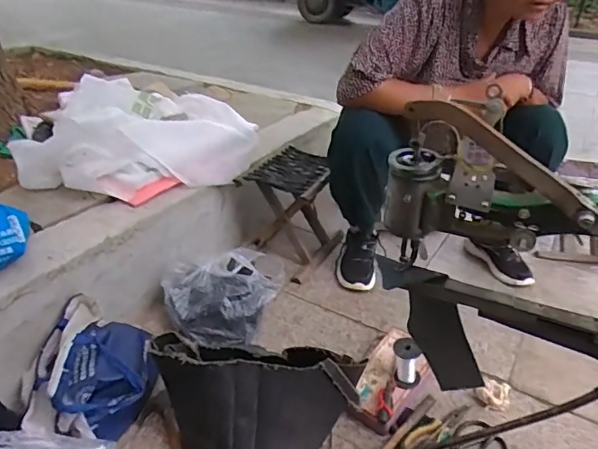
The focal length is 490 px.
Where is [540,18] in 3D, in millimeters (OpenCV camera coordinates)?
(550, -469, 1110)

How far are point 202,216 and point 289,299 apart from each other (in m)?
0.339

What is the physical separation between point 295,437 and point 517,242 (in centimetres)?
54.4

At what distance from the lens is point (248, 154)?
149.1 centimetres

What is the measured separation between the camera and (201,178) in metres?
1.407

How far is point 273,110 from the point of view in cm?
202.6

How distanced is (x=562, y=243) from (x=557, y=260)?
62mm

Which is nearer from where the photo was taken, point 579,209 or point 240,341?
point 579,209

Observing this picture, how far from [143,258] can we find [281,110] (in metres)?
0.994

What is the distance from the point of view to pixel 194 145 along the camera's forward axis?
1360 mm

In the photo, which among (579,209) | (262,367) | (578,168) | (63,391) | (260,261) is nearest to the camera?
(579,209)

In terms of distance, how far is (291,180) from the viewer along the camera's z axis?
56.34 inches

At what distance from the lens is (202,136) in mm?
1361

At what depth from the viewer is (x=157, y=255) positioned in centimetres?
127.7

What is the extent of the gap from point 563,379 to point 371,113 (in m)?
0.742

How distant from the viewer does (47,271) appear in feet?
3.416

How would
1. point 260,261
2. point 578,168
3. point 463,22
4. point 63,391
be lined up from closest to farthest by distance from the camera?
point 63,391, point 463,22, point 260,261, point 578,168

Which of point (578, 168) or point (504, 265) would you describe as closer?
point (504, 265)

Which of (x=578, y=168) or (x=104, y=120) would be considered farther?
(x=578, y=168)

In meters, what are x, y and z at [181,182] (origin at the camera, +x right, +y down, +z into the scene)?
(-0.315, -0.112, 1.311)

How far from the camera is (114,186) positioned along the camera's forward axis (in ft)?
4.102

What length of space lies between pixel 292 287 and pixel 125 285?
1.471ft

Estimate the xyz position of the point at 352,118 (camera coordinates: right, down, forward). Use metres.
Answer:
(0.125, -0.250, 1.152)
